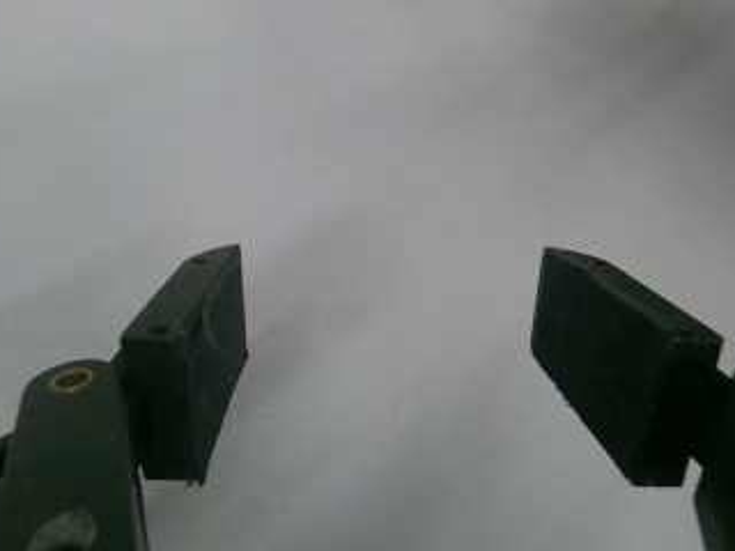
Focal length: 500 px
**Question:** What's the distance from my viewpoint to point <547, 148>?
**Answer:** 21.6 centimeters

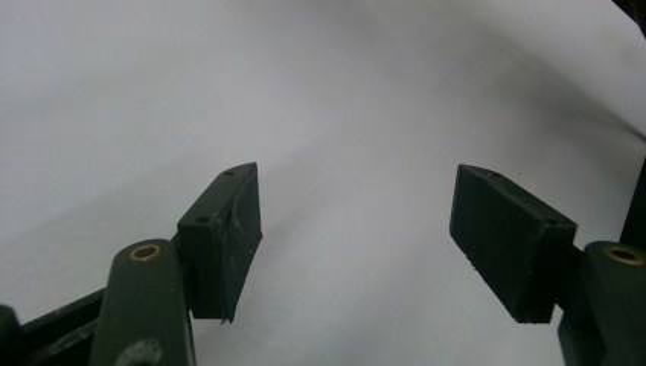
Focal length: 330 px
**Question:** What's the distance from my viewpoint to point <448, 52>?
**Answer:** 25.4 centimeters

